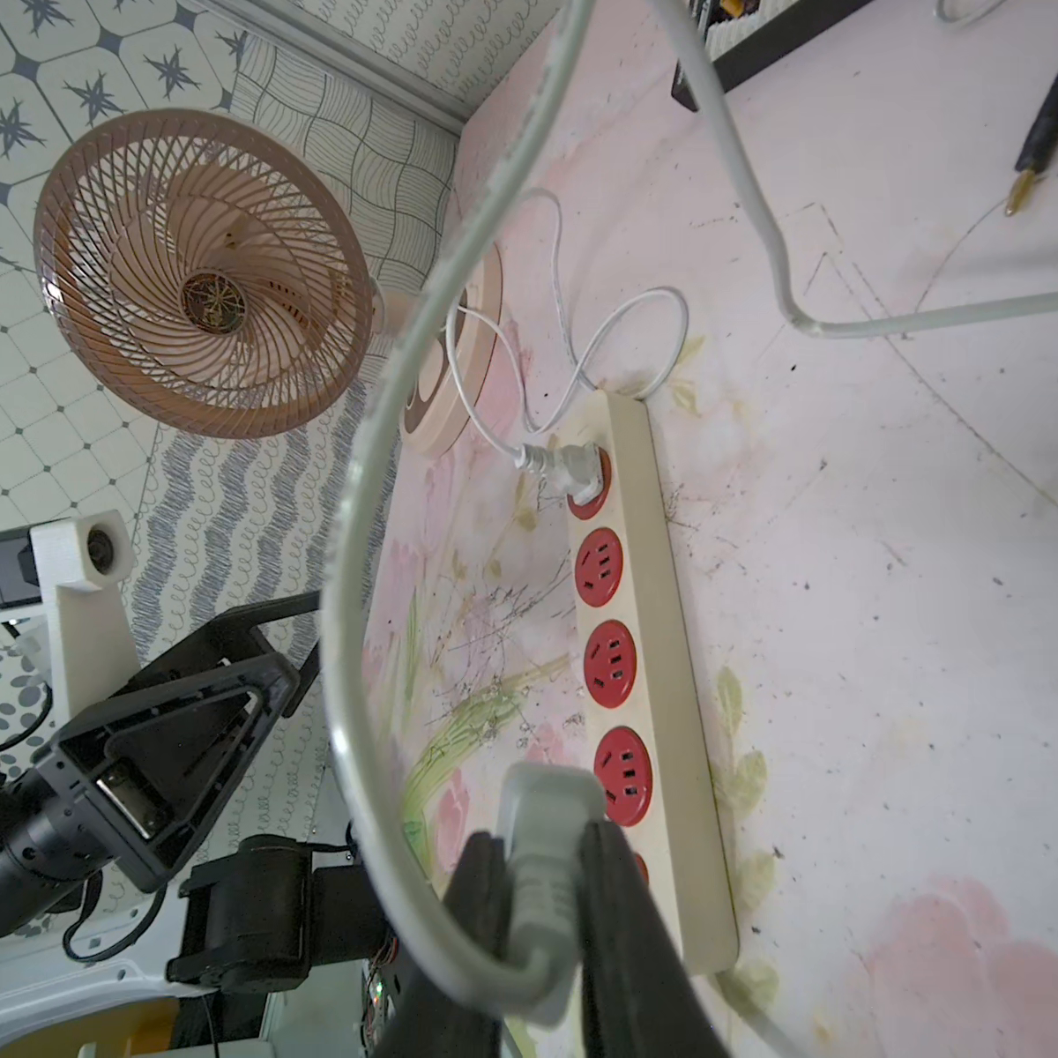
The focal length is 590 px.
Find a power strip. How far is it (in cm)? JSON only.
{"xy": [636, 663], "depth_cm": 26.2}
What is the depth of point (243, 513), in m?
0.70
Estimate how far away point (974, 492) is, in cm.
18.6
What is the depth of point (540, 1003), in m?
0.07
